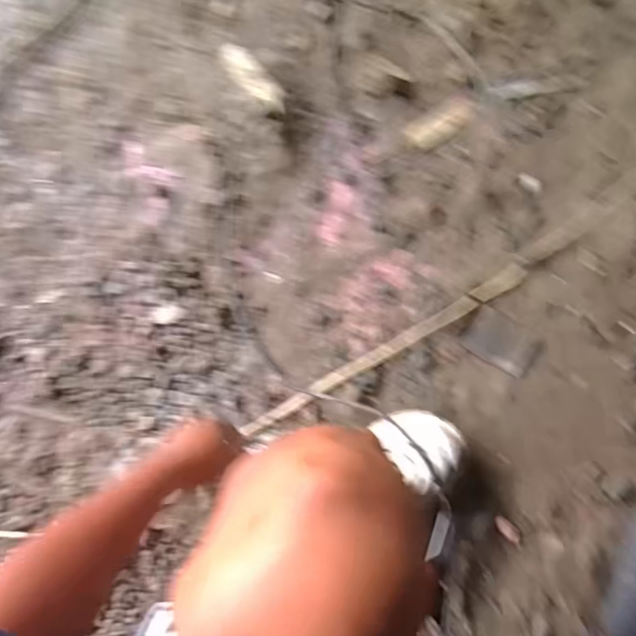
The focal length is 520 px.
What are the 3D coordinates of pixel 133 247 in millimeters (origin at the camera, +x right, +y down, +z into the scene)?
(-305, -117, 867)

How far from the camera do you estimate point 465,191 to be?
30.86 inches

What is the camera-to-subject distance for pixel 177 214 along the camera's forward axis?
0.857 metres

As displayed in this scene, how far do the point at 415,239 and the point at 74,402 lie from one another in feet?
1.954

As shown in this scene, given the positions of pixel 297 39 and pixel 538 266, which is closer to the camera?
pixel 538 266

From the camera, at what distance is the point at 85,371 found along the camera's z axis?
0.841 meters

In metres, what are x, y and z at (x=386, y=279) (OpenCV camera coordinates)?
(0.107, -0.059, 0.804)

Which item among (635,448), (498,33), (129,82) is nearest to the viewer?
(635,448)

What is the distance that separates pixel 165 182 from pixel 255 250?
0.192m

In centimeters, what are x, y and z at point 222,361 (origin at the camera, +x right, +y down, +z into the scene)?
(-14.9, 6.9, 80.9)

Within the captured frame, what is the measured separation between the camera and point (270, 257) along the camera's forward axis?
2.719ft

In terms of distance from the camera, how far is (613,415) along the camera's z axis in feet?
2.396

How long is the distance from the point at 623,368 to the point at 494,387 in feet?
0.605

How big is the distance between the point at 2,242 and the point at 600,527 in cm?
104.8

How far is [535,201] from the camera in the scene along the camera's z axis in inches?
31.07

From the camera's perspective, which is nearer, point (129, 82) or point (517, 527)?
point (517, 527)

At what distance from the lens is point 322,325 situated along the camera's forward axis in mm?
797

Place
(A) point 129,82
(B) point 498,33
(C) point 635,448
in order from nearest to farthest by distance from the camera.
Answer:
(C) point 635,448, (B) point 498,33, (A) point 129,82

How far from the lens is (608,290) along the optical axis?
0.743 metres

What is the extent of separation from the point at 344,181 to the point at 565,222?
340 millimetres

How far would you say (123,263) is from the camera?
86.3 cm

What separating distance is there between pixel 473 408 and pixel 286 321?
1.016 feet

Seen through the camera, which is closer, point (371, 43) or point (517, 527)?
point (517, 527)
